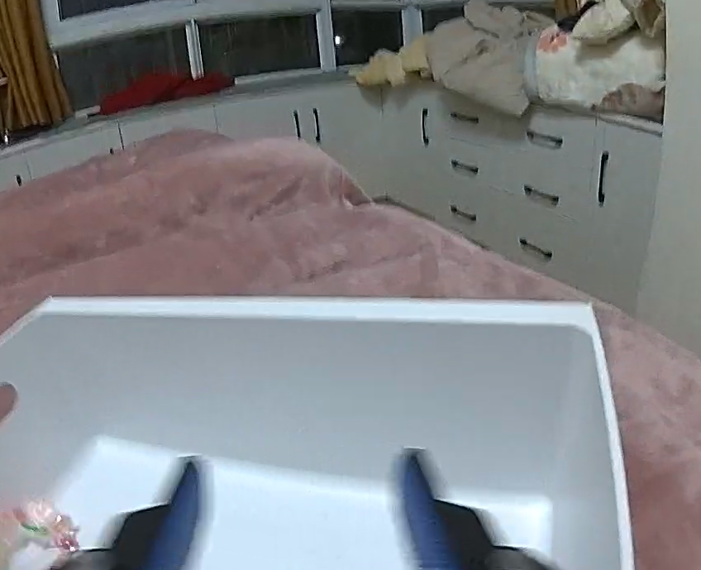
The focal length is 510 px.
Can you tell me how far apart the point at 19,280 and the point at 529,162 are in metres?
1.322

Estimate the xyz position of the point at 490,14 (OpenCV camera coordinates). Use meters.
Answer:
(0.501, -0.946, 1.548)

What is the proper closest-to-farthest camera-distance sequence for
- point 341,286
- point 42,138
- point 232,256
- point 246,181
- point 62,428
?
point 62,428, point 341,286, point 232,256, point 246,181, point 42,138

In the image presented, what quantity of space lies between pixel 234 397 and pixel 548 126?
1300mm

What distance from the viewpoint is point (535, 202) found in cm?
141.8

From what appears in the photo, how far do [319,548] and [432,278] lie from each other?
255 mm

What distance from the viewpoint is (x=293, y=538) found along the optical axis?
21.9cm

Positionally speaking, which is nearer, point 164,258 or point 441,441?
point 441,441

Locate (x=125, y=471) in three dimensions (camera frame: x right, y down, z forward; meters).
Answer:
(-0.135, 0.111, 0.270)

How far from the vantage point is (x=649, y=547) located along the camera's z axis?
0.168 meters

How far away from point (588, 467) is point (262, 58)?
250.3 centimetres

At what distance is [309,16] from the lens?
231.5 centimetres

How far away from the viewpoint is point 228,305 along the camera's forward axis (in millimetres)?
227

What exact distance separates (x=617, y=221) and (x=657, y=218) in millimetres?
451

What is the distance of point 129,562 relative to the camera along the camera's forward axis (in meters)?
0.073

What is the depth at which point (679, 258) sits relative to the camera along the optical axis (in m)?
0.722

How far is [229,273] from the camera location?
44.4 cm

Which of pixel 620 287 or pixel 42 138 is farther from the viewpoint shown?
pixel 42 138

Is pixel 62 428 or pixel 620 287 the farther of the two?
pixel 620 287

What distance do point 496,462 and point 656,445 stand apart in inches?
3.76

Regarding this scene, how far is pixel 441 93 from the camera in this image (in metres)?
1.638

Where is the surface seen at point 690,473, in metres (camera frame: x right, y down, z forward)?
(0.175, 0.089, 0.202)

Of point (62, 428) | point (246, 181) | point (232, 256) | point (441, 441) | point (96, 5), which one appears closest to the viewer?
point (441, 441)
